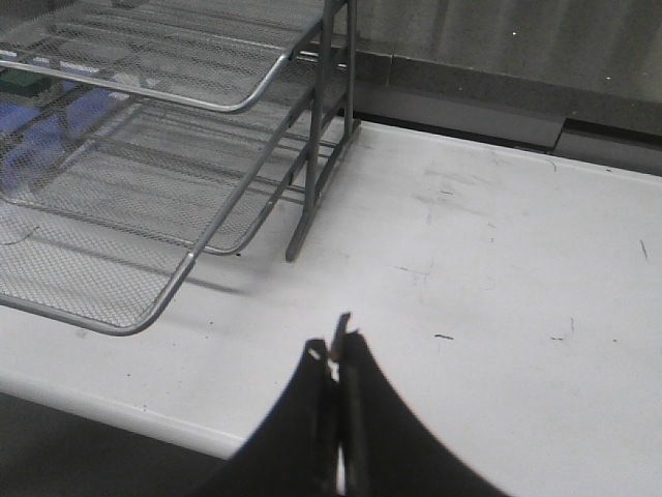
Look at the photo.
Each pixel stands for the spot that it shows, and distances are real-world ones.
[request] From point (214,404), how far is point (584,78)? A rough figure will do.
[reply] The distance is about 56 centimeters.
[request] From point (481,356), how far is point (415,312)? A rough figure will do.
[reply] The distance is about 7 centimeters.
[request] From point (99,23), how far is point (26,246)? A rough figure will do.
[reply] The distance is about 22 centimeters.
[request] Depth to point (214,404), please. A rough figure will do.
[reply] It's about 36 centimeters away.
